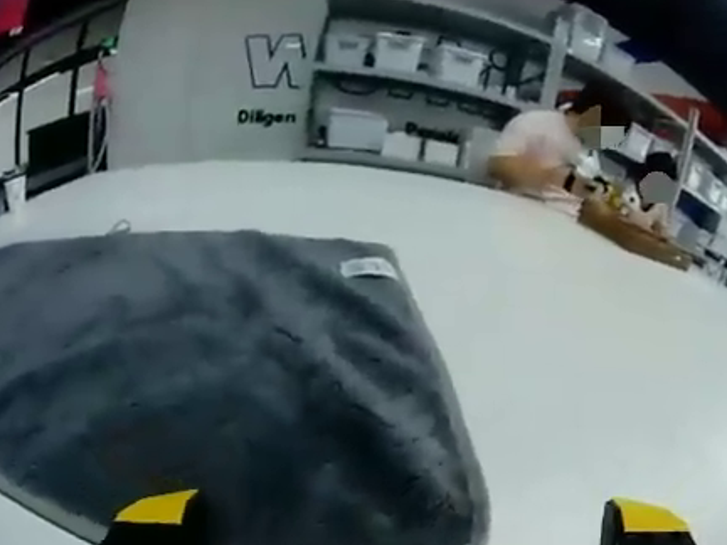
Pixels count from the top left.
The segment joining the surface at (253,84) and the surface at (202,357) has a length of 285.2 centimetres.
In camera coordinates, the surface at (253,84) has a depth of 244.5 centimetres.
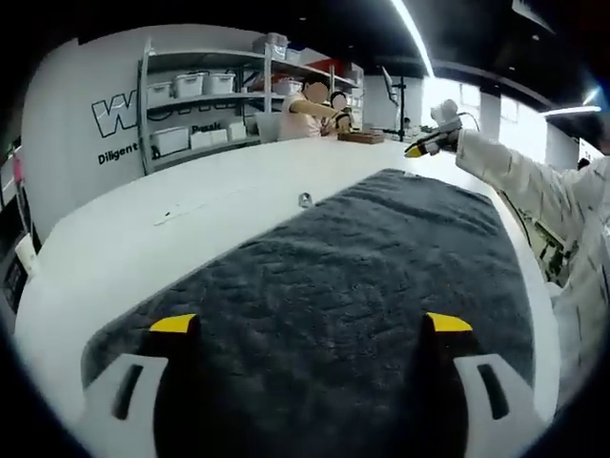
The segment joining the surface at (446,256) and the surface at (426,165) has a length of 64.1 centimetres.
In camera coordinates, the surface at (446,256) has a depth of 19.3 centimetres.
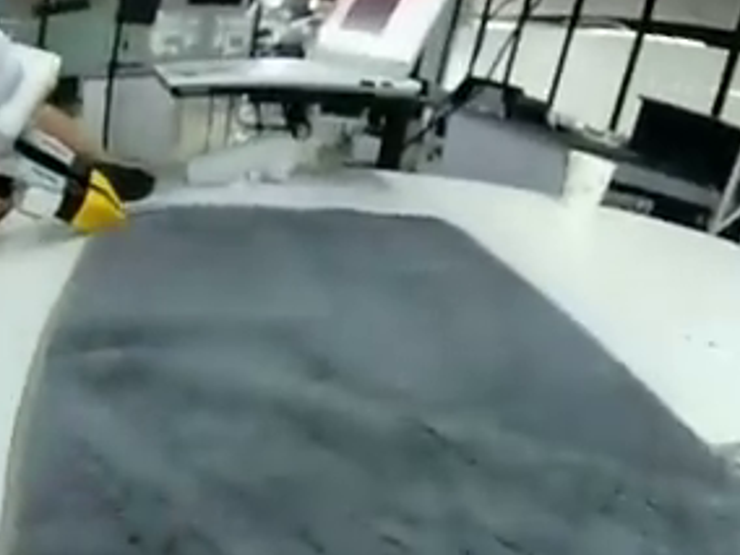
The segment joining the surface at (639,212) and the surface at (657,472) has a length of 251.3 centimetres.
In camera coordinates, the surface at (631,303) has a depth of 44.5 centimetres.
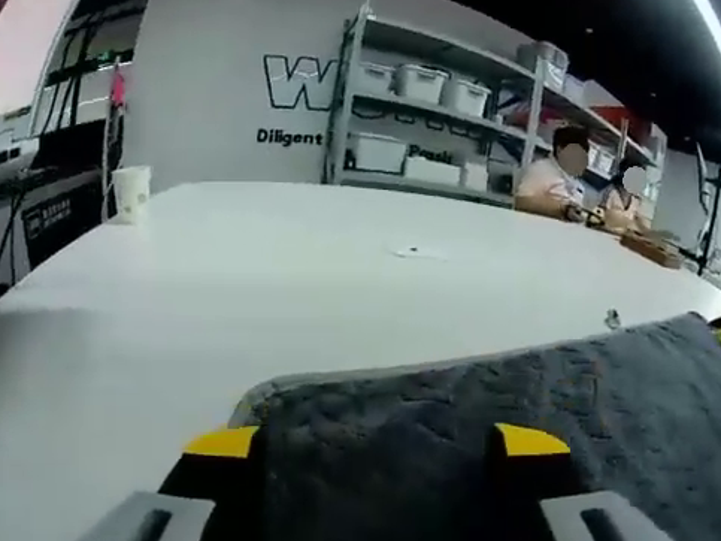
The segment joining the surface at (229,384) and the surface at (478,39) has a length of 338.3 centimetres.
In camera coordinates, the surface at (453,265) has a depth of 39.1 centimetres.
